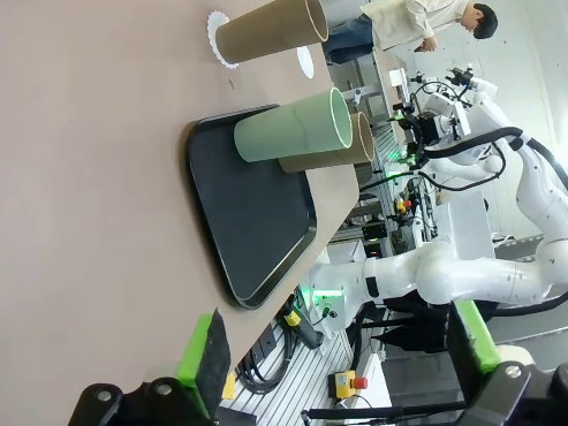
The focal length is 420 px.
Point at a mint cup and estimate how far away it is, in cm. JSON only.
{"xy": [313, 124], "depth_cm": 54.9}
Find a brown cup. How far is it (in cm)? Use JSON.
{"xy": [290, 22], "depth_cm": 55.9}
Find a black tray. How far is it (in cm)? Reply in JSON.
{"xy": [254, 206], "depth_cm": 61.9}
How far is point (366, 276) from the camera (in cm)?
104.3
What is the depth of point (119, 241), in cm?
36.3
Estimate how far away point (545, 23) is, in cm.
416.3
